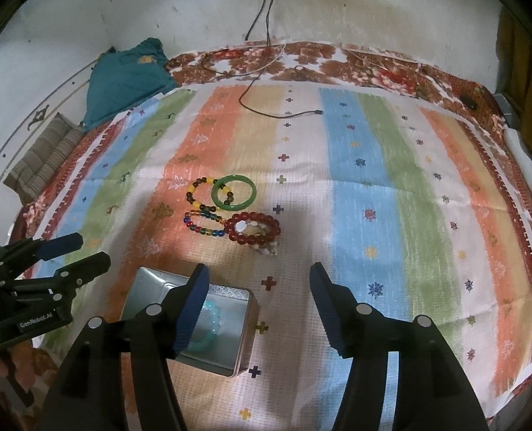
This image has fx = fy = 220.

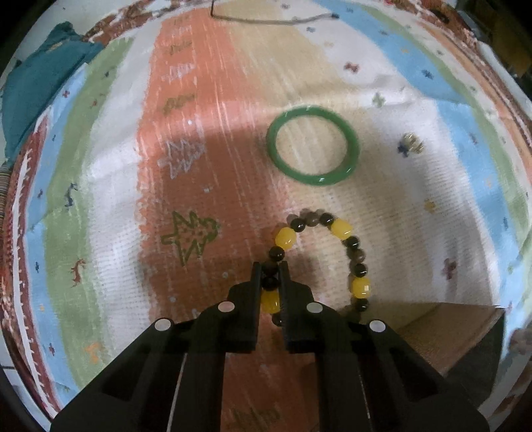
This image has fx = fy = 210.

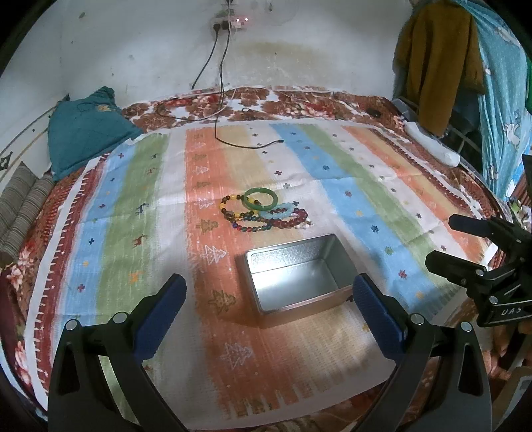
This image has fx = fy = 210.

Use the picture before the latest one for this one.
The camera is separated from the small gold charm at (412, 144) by 146 millimetres.
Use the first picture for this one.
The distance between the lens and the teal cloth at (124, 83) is 584 millimetres.
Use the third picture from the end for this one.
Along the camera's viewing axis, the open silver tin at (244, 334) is 179 millimetres out.
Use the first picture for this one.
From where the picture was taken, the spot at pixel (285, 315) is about 236 millimetres away.
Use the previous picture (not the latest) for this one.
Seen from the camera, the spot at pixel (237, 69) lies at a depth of 170 millimetres.
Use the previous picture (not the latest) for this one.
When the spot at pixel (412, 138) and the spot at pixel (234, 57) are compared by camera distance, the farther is the spot at pixel (234, 57).
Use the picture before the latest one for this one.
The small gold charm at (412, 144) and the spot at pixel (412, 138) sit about 8 millimetres from each other.
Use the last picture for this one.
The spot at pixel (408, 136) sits 915 millimetres from the camera.
